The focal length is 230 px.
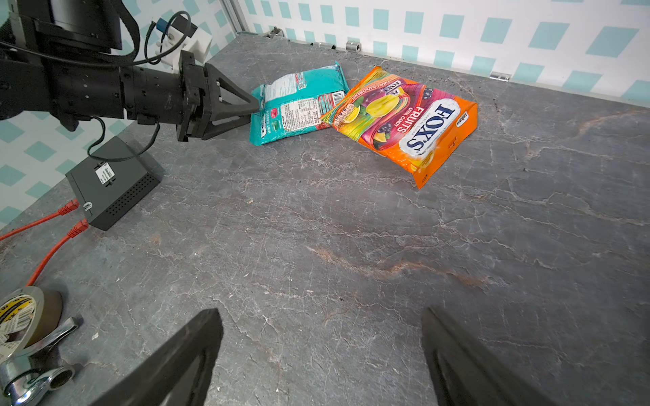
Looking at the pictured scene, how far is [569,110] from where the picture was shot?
0.280 m

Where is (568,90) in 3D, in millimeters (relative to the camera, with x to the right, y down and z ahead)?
(357, -142, 325)

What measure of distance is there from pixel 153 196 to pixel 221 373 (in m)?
0.269

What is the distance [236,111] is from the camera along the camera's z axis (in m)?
0.309

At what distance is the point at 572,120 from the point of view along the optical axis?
27.2cm

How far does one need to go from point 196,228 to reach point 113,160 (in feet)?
0.670

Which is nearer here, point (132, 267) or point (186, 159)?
point (132, 267)

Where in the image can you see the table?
(316,228)

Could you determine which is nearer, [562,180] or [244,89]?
[562,180]

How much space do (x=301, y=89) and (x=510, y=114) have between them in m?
0.296

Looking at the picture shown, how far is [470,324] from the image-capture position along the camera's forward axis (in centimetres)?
19.5

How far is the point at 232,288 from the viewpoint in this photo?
10.07 inches

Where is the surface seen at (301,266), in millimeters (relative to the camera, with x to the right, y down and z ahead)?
(-21, 71, 253)

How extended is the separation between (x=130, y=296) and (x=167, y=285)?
49 millimetres

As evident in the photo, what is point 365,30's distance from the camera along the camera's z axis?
44.3cm

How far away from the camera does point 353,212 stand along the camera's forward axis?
0.893 feet

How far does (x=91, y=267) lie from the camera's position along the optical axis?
0.313 m
